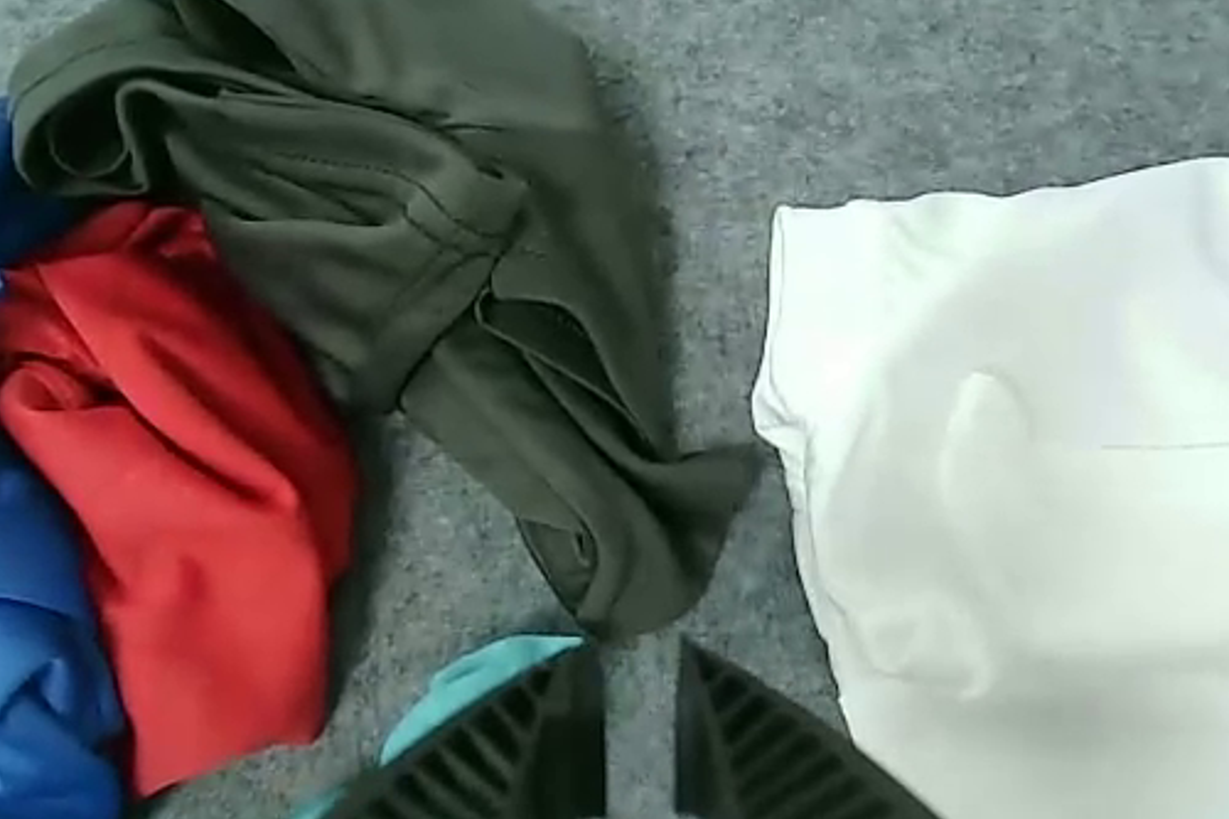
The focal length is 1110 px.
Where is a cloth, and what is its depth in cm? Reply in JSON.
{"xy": [158, 397], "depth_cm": 24.5}
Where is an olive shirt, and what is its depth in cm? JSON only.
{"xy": [392, 146], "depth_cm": 24.0}
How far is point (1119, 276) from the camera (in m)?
0.292
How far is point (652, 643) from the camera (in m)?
0.278
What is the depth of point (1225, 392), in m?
0.281
